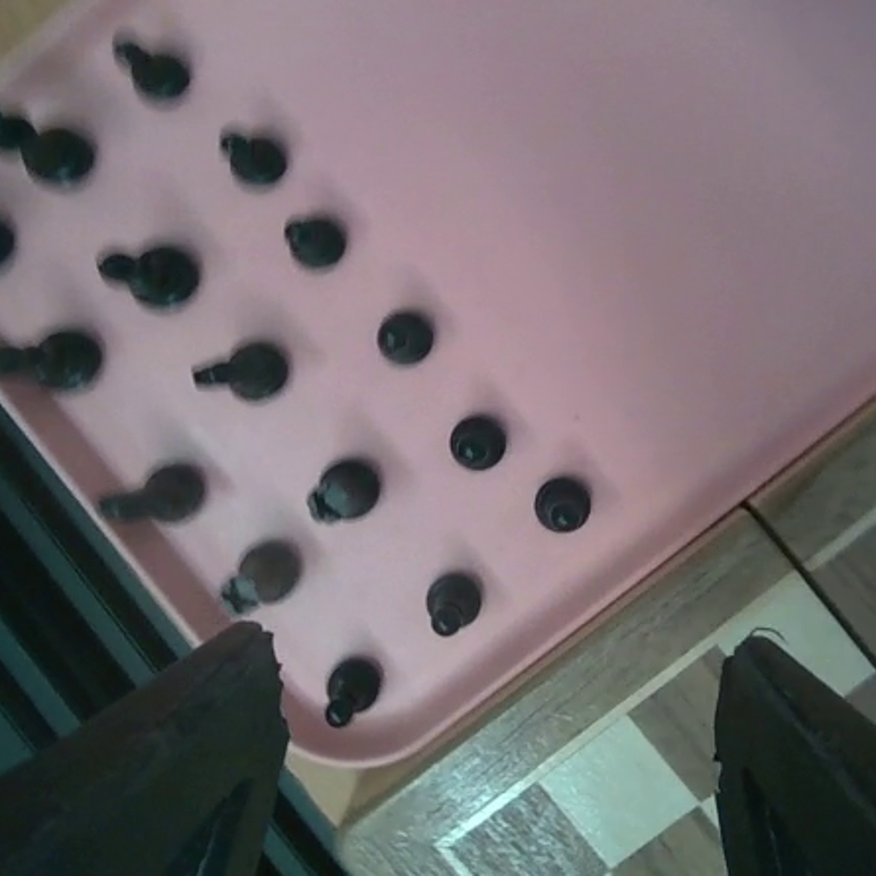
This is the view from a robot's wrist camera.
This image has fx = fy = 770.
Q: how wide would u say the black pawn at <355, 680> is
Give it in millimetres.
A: 14 mm
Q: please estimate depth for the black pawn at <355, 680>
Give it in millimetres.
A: 219 mm from the camera.
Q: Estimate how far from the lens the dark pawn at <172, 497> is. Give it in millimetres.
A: Around 213 mm.
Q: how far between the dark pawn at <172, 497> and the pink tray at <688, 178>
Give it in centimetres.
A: About 16.9 cm, straight-line.
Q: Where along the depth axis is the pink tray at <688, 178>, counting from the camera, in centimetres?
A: It's 21.5 cm away.
